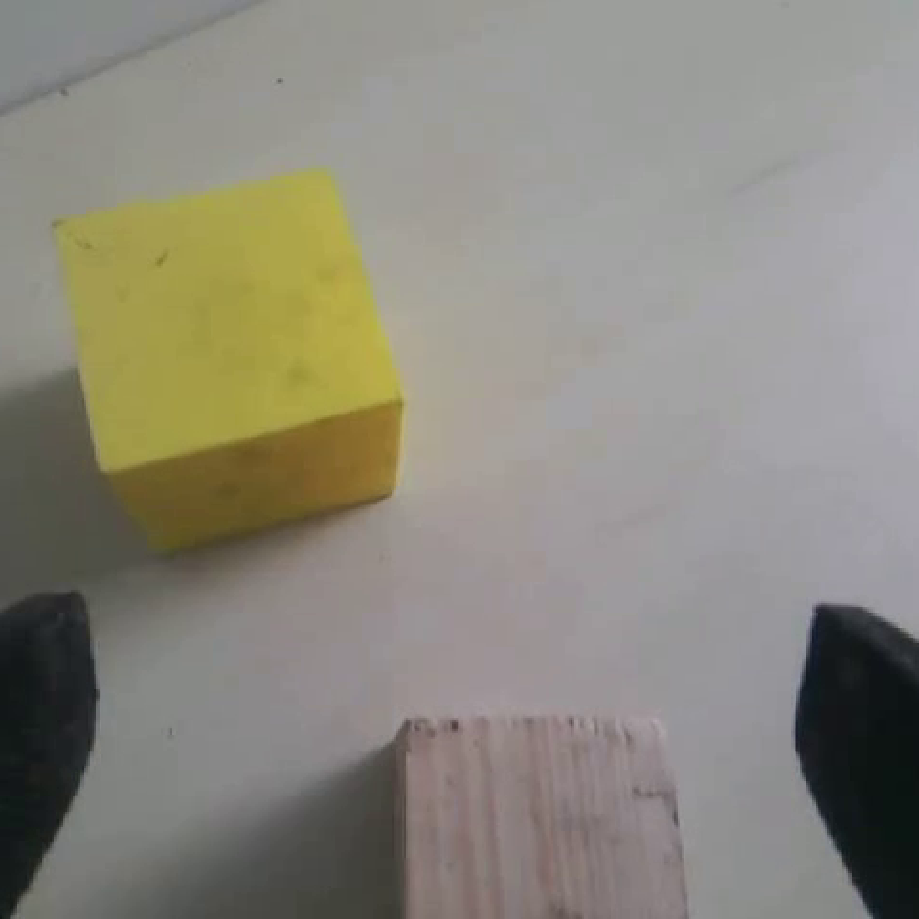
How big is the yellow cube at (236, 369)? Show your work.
Real span ~ 7.6 cm
Edges: (196, 196), (271, 521)
Span in pixels = sqrt((271 - 196)**2 + (521 - 196)**2) = 334 px
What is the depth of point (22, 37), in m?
0.263
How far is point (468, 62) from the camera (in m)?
0.305
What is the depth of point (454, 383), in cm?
25.8
